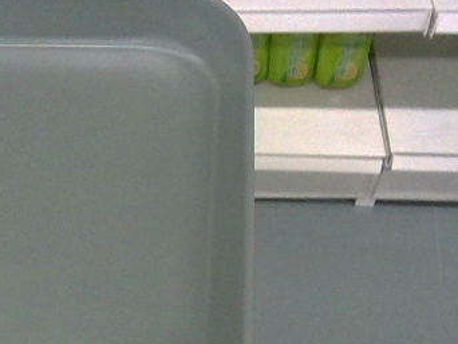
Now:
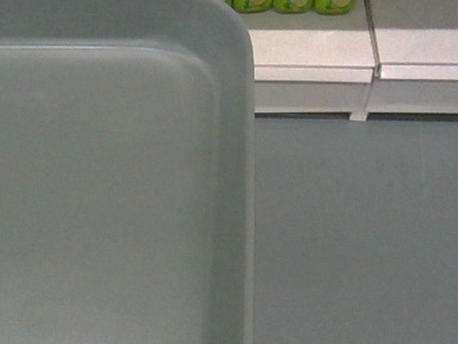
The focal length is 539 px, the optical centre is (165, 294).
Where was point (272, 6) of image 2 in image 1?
[267, 78]
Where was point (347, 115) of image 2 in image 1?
[353, 201]
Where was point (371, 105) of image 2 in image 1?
[379, 191]
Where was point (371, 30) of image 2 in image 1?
[380, 111]
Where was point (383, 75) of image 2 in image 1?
[394, 167]
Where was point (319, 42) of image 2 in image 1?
[321, 123]
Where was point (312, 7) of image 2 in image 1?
[312, 79]
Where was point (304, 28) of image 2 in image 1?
[304, 105]
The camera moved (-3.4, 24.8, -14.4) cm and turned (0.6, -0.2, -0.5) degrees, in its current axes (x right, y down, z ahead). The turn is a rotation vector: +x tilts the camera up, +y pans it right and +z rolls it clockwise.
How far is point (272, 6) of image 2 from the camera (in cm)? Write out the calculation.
In image 1: (267, 78)
Lens distortion: small
With the camera's turn undone = (267, 78) rotated by (-0.6, 0.2, 0.5) degrees = (270, 85)
Shift in y = 85 − 6 = 79 px
Pixels from centre = 85 − 294 = -209 px
Depth = (focal length × move down − pixels from centre × move ahead) ÷ shift = (539 × 24.8 − (-209) × (-14.4)) ÷ 79 = (13367.2 − 3009.6) ÷ 79 = 10357.6 ÷ 79 = 131.1 cm
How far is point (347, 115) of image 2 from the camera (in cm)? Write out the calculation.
In image 1: (353, 201)
Lens distortion: small
With the camera's turn undone = (353, 201) rotated by (-0.6, 0.2, 0.5) degrees = (356, 208)
Shift in y = 208 − 115 = 93 px
Pixels from centre = 208 − 294 = -86 px
Depth = (focal length × move down − pixels from centre × move ahead) ÷ shift = (539 × 24.8 − (-86) × (-14.4)) ÷ 93 = (13367.2 − 1238.4) ÷ 93 = 12128.8 ÷ 93 = 130.4 cm
